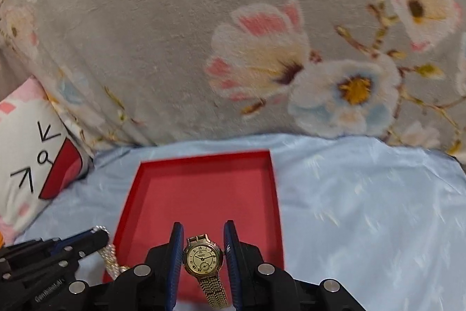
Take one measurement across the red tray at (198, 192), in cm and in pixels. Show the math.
Actual size ≈ 25.4 cm
Edge pixels: (123, 209), (278, 209)
Size in pixels = 278 − 123 = 155 px
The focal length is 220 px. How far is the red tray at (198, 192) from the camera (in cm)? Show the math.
Depth = focal length × actual size ÷ size in pixels = 220 × 25.4 ÷ 155 = 36.1 cm
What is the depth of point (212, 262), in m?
0.10
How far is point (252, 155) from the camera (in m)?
0.37
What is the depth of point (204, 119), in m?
0.44
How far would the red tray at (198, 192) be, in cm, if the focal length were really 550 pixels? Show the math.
Depth = focal length × actual size ÷ size in pixels = 550 × 25.4 ÷ 155 = 90.1 cm
